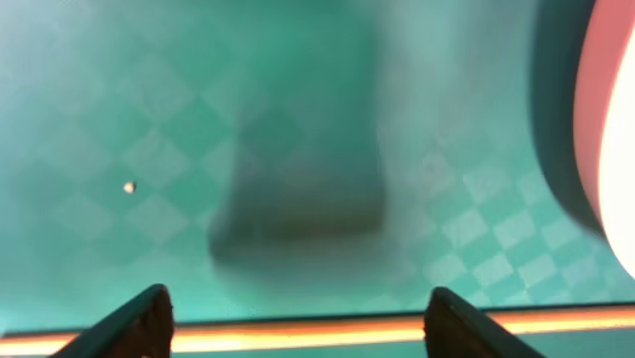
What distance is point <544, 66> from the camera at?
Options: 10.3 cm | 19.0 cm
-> 10.3 cm
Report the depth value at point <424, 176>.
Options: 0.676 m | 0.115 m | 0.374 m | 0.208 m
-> 0.115 m
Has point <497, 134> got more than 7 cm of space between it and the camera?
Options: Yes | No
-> Yes
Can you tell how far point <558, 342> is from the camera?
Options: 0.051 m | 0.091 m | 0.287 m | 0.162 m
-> 0.162 m
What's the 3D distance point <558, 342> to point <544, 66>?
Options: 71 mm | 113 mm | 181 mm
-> 113 mm
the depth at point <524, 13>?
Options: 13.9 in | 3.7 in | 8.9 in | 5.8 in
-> 3.7 in
